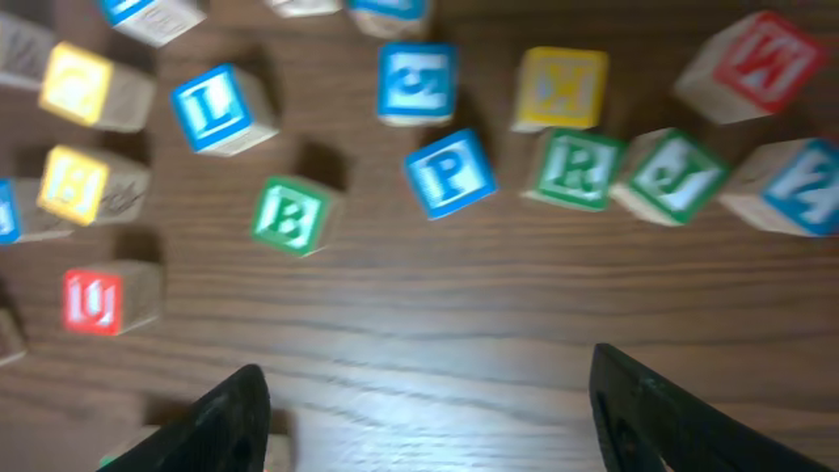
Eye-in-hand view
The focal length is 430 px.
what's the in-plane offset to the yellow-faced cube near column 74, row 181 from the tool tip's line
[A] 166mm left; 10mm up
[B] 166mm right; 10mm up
[A] 166mm left; 10mm up
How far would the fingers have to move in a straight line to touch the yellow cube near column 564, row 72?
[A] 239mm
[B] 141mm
[B] 141mm
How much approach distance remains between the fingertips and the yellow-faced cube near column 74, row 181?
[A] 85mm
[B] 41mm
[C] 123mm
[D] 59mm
[C] 123mm
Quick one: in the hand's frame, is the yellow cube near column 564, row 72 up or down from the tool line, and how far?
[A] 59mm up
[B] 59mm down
[A] 59mm up
